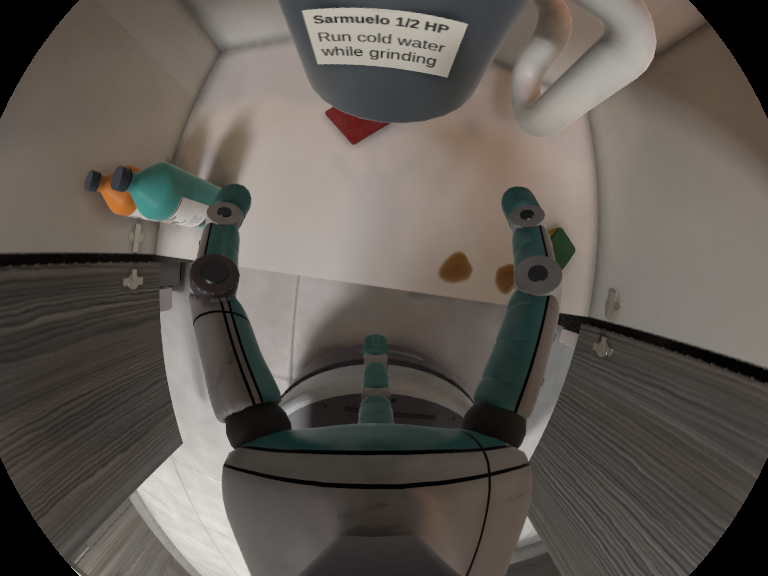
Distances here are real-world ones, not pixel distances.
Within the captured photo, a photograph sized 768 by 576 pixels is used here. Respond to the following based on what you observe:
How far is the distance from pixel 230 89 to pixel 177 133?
6.46 inches

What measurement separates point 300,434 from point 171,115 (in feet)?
2.279

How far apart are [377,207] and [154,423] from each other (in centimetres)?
74.5

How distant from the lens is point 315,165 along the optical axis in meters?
0.416

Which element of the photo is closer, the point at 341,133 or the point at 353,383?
the point at 353,383

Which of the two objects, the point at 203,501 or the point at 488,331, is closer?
the point at 488,331

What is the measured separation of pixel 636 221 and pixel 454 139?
41.7cm

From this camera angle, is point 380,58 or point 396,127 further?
point 396,127

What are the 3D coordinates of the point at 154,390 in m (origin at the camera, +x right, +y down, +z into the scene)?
(-0.569, 0.254, 0.406)

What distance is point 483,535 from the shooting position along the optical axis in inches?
0.92

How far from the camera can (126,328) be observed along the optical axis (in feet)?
1.092

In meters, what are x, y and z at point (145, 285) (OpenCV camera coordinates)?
(-0.540, -0.006, 0.392)

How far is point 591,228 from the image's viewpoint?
43.8 cm

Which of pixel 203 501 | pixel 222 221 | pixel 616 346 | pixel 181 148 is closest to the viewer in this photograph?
pixel 222 221

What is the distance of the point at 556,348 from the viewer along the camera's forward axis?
64.1 cm

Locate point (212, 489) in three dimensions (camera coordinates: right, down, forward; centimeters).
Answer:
(-74.7, 87.7, 66.6)

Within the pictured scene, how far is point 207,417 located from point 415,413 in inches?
28.96

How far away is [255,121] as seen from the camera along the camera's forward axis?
40.3 cm

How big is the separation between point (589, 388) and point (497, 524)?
1.960 ft

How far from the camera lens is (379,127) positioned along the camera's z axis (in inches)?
15.93

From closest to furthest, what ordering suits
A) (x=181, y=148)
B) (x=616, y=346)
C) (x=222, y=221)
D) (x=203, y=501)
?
(x=222, y=221)
(x=616, y=346)
(x=181, y=148)
(x=203, y=501)

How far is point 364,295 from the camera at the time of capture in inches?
24.15

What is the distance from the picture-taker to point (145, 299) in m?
0.394
